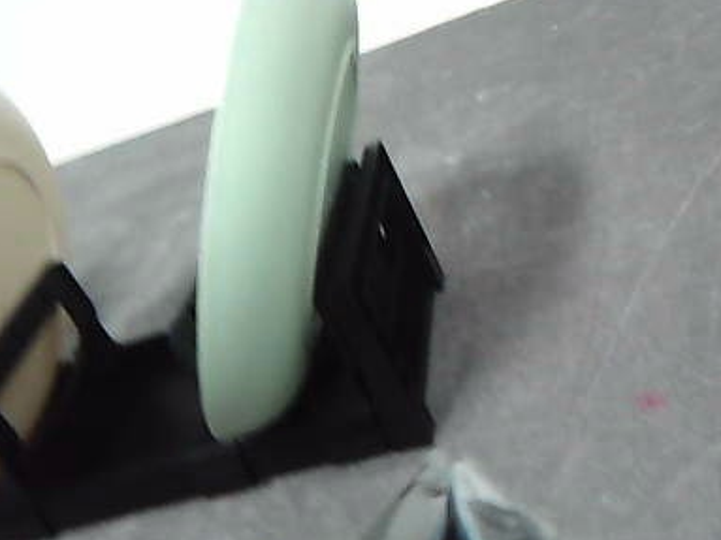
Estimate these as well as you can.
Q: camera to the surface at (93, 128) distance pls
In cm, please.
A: 86.3cm
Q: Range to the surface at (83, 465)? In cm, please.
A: 40.8cm
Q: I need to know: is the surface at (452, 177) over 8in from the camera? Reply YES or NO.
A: YES
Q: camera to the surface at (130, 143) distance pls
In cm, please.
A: 84.2cm
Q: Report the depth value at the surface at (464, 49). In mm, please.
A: 673mm
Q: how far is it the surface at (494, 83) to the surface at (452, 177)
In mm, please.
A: 123mm
